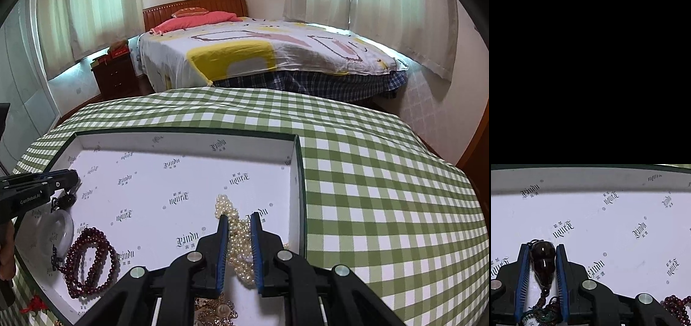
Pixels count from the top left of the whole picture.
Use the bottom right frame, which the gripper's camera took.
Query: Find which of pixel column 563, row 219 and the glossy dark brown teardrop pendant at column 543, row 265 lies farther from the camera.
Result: pixel column 563, row 219
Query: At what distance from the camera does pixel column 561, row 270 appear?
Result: 9.3 cm
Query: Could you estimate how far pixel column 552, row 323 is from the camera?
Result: 11.1 cm
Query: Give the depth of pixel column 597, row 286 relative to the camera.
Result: 8.1 cm
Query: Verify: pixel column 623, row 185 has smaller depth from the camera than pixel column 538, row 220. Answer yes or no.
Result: no
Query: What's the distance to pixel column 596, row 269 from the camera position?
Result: 14.4 cm
